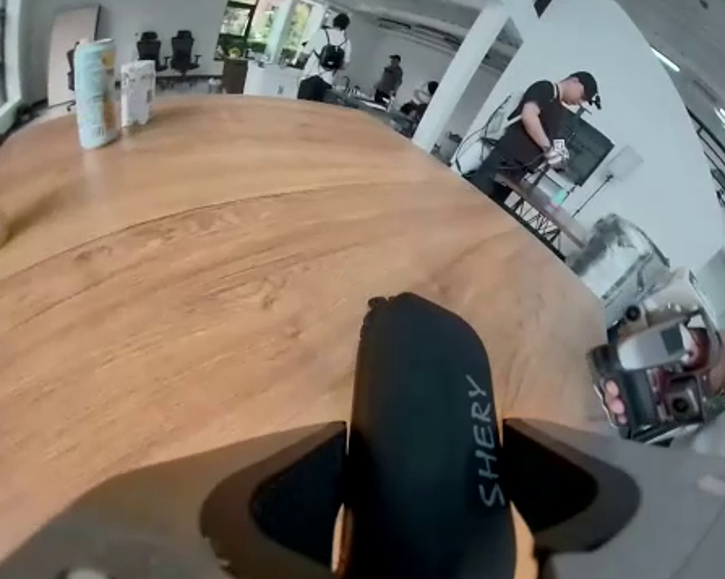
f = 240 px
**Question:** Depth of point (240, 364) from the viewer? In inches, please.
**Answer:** 5.8

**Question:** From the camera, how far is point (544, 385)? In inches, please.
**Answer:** 7.8

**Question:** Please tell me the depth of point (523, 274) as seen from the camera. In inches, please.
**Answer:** 13.4

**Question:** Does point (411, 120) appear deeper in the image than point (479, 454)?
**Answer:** Yes

